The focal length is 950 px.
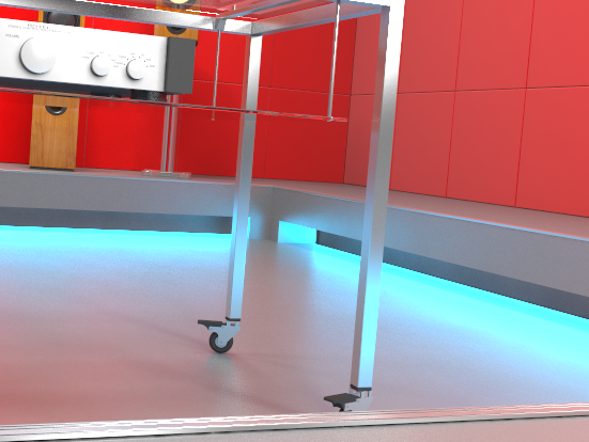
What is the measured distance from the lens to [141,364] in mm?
1786

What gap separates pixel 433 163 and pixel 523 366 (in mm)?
2610

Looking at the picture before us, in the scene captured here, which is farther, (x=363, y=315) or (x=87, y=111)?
(x=87, y=111)

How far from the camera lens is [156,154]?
492cm

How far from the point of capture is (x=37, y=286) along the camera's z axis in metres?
2.55

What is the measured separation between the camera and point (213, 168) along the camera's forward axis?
506 cm

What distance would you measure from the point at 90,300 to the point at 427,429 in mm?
1874

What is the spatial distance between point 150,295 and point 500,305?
3.55ft

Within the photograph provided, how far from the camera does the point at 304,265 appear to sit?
3.53 m

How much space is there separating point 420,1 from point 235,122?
115 cm

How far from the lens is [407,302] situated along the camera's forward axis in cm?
284

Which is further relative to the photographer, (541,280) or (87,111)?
(87,111)

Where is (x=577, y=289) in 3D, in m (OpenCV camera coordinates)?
(0.75, 0.18, 2.58)

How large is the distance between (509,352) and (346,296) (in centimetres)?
73

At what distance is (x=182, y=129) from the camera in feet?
16.3

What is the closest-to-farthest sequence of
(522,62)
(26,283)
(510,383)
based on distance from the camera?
1. (510,383)
2. (26,283)
3. (522,62)

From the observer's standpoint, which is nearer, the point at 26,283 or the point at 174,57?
the point at 174,57

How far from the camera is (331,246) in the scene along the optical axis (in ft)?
13.9

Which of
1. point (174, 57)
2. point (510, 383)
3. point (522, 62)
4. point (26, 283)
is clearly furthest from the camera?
point (522, 62)

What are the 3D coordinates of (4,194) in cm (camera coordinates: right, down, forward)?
(-119, -11, 383)

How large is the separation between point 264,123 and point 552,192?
71.1 inches

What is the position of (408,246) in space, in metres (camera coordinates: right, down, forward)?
(0.39, 0.09, 3.32)

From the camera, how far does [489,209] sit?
3705mm
